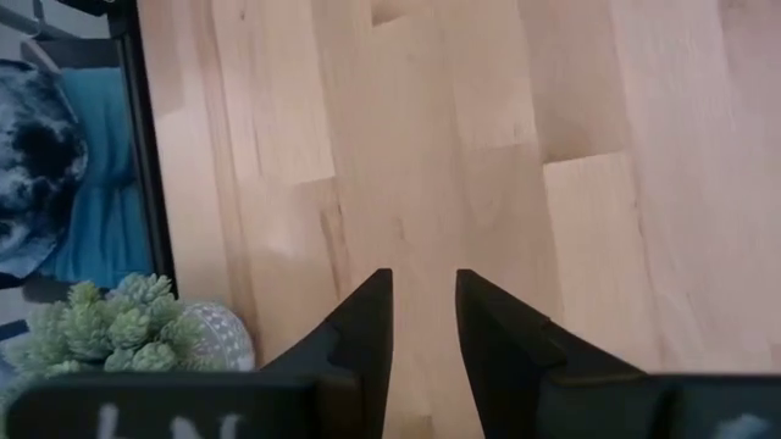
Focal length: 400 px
### Work out how far left or right the small green plant is from the claw.
left 17.1 cm

### Still short of the small green plant after the jaws advance 20 cm straight ahead?
no

### Based on the wrist camera, what up or down move of the end effector aligns it with the small green plant?
down 9.2 cm

